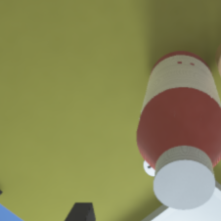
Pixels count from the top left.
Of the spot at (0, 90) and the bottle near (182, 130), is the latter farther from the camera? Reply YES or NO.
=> NO
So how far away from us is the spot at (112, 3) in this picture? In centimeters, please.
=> Looks like 26.9 cm.
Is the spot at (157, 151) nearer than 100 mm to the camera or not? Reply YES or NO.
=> NO
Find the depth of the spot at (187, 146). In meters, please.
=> Roughly 0.154 m from the viewpoint.
